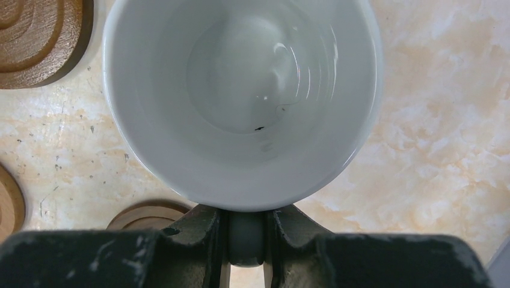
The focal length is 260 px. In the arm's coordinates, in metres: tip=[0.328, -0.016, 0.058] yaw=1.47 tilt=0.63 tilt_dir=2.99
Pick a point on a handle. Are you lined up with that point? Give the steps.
Handle: pixel (245, 231)
Going straight down, the gripper lands at: (248, 181)
Gap right in the image: about -0.002 m
Gap up in the image: about -0.002 m
Image right, in the arm's axes = (cos(yaw), sin(yaw)) = (cos(1.47), sin(1.47)) = (0.101, 0.995)
Image up, in the arm's axes = (-sin(yaw), cos(yaw)) = (-0.995, 0.101)
Move = gap right * image right + gap up * image up = -0.002 * (0.101, 0.995) + (-0.002) * (-0.995, 0.101) = (0.002, -0.002) m
Goal = tip + move = (0.328, -0.016) + (0.002, -0.002) = (0.330, -0.018) m
Length of the move = sqrt(0.002^2 + (-0.002)^2) = 0.003 m
Lined up (within 0.02 m)? 0.003 < 0.02, so yes
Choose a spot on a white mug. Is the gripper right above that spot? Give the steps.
White mug: pixel (240, 90)
Going straight down, the gripper lands at: (248, 181)
Gap right in the image: about -0.004 m
Gap up in the image: about 0.050 m
Image right, in the arm's axes = (cos(yaw), sin(yaw)) = (cos(1.47), sin(1.47)) = (0.101, 0.995)
Image up, in the arm's axes = (-sin(yaw), cos(yaw)) = (-0.995, 0.101)
Move = gap right * image right + gap up * image up = -0.004 * (0.101, 0.995) + 0.050 * (-0.995, 0.101) = (-0.050, 0.001) m
Goal = tip + move = (0.328, -0.016) + (-0.050, 0.001) = (0.278, -0.015) m
Length of the move = sqrt((-0.050)^2 + 0.001^2) = 0.050 m
Lined up (within 0.02 m)? 0.050 >= 0.02, so no
